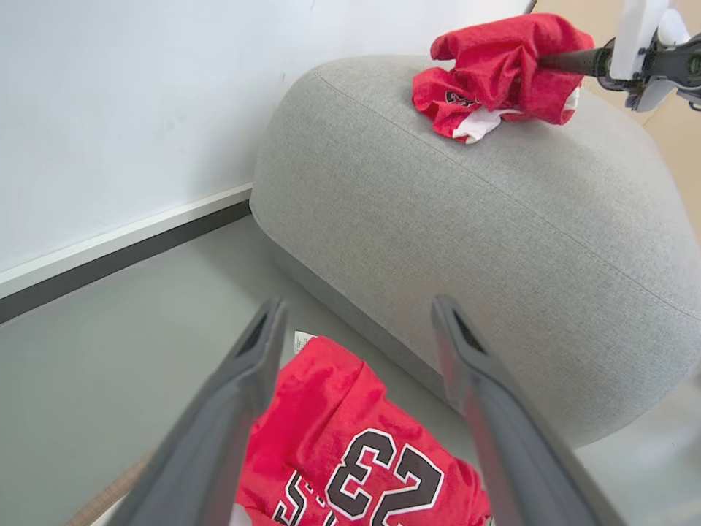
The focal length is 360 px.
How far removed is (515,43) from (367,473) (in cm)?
45.1

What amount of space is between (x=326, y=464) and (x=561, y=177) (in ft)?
1.224

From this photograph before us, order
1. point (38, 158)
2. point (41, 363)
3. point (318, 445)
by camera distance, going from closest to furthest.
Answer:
point (318, 445)
point (38, 158)
point (41, 363)

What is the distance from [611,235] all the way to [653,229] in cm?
6.8

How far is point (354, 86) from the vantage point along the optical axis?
0.417 m

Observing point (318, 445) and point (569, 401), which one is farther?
point (569, 401)

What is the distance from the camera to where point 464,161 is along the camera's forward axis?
37.4 centimetres

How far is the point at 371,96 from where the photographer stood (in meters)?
0.410

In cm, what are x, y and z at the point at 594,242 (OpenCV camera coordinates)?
(23.7, -2.0, 33.9)

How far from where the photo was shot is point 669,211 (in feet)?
1.358

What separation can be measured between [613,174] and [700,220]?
55.58 inches

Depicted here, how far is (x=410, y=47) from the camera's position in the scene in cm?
81.7

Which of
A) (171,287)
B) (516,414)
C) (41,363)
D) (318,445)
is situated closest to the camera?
(516,414)

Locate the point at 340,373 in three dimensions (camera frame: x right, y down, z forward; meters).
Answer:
(-0.009, 0.104, 0.328)

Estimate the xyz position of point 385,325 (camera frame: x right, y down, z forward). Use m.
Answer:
(0.046, 0.083, 0.468)

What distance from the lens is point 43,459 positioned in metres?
0.335

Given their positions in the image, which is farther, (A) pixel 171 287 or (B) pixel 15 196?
(A) pixel 171 287

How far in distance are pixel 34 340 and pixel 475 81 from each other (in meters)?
0.593

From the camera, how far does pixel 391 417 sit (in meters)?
0.314

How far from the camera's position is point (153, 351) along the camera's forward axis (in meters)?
0.458

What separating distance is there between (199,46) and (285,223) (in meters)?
0.235

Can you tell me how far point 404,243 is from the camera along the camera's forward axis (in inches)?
15.81
